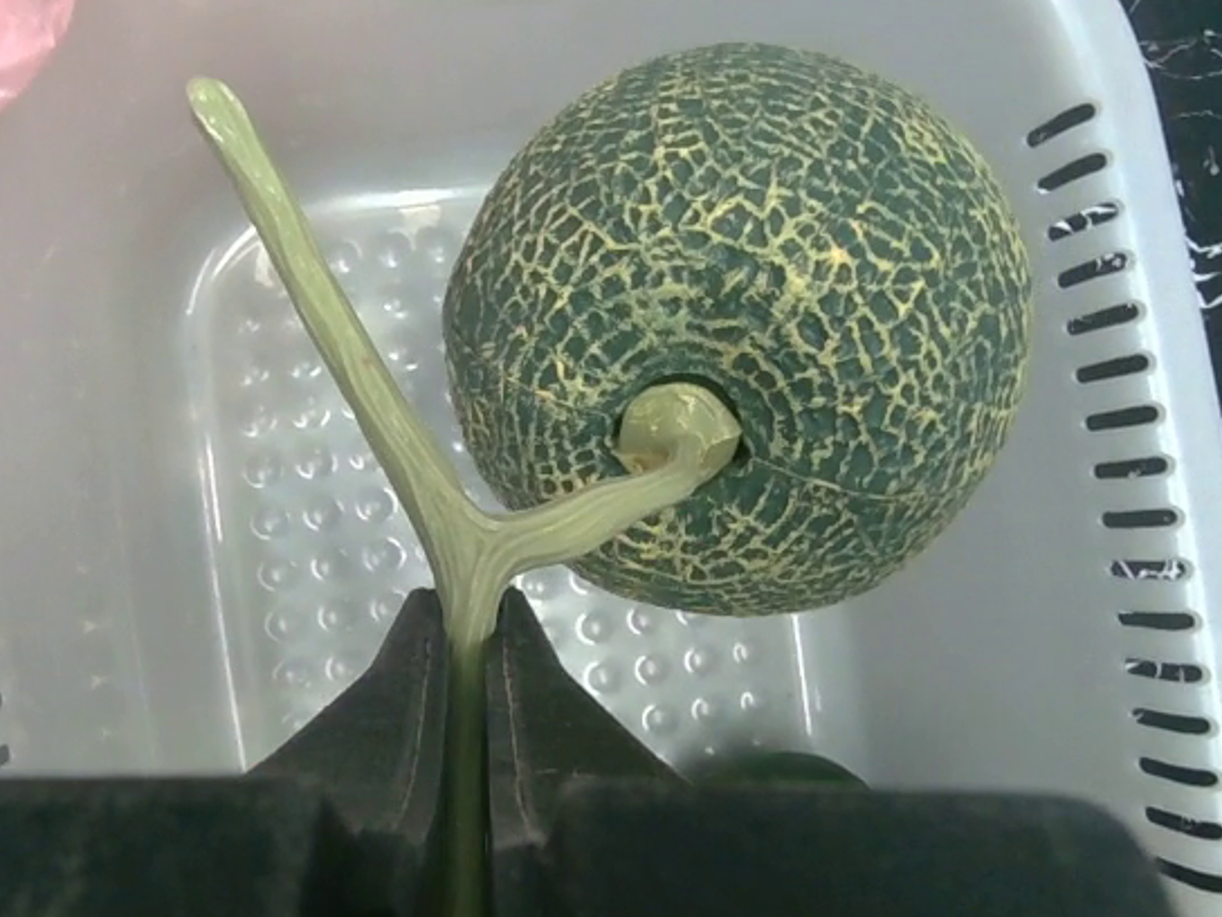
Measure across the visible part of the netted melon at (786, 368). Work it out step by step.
Real size ~ 10.0 cm
Edge pixels: (537, 136), (950, 521)
Size in the image = sqrt((950 - 537)**2 + (521 - 136)**2) = 565 px
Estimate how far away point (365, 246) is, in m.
0.348
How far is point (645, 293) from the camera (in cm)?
15.8
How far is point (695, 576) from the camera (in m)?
0.171
